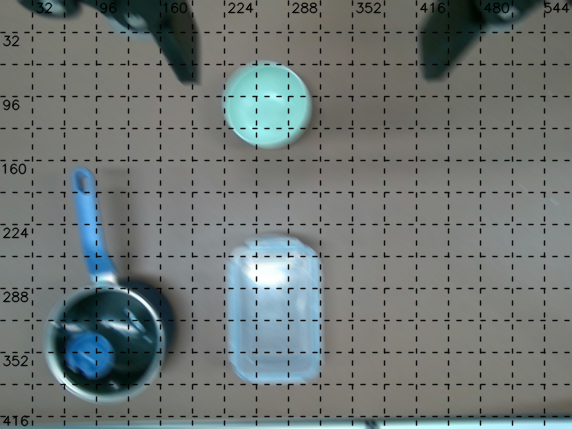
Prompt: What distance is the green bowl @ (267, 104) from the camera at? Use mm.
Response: 635 mm

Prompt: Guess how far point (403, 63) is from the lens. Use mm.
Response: 646 mm

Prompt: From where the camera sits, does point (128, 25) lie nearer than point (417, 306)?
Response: yes

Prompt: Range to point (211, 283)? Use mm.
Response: 636 mm

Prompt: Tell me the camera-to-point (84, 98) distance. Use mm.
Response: 637 mm

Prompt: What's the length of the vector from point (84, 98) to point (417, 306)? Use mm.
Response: 669 mm

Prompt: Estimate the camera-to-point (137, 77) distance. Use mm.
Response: 640 mm

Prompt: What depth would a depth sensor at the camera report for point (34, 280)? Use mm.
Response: 629 mm

